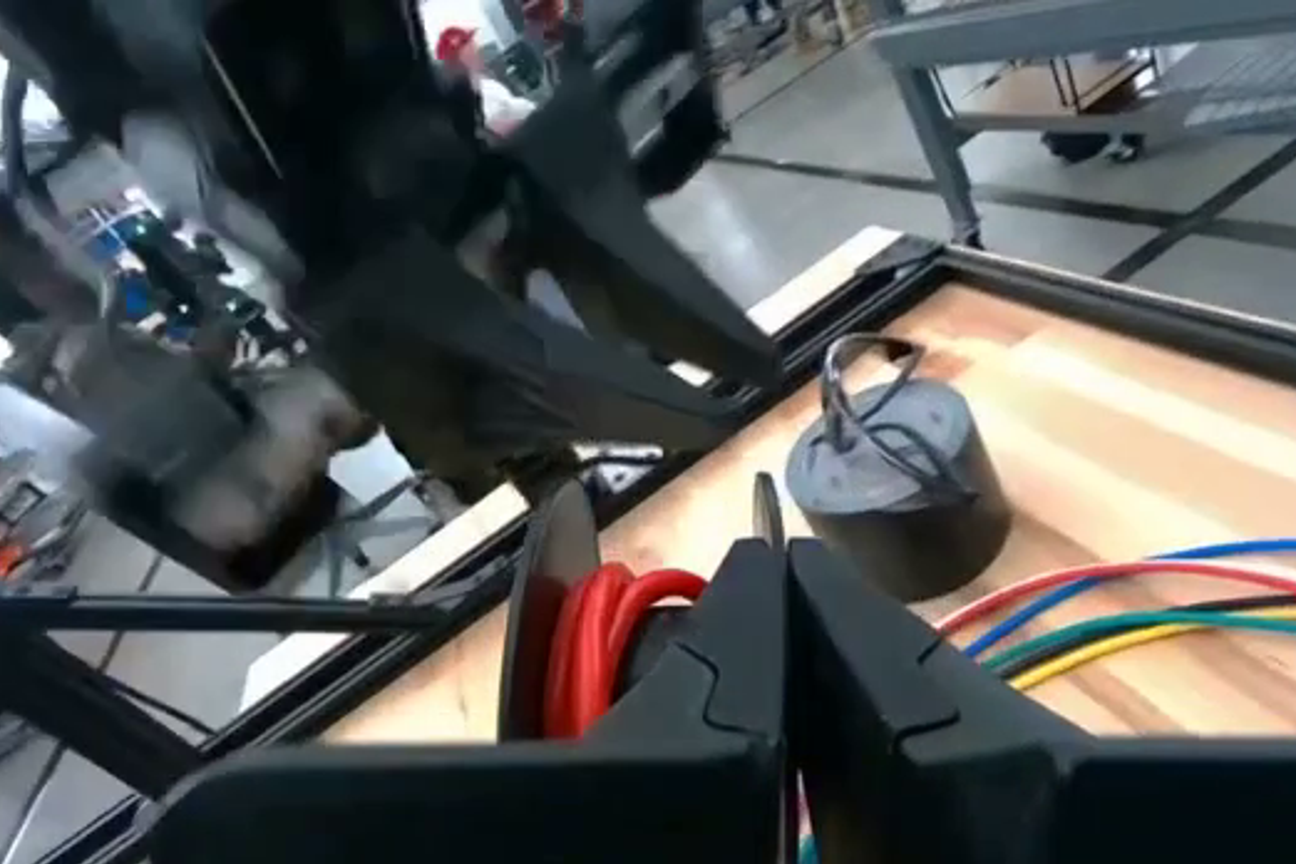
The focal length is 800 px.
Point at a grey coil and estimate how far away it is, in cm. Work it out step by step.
Position in the image: (895, 485)
Endpoints: (824, 365), (966, 584)
Apparent span = √((966 − 824)² + (584 − 365)²) = 261 px
Physical span ≈ 13.7 cm
Distance from the camera = focal length × physical span / apparent span = 800 × 13.7 / 261 = 42.0 cm
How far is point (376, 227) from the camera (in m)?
0.18
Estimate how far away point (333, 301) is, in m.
0.16
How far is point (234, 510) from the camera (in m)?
0.17
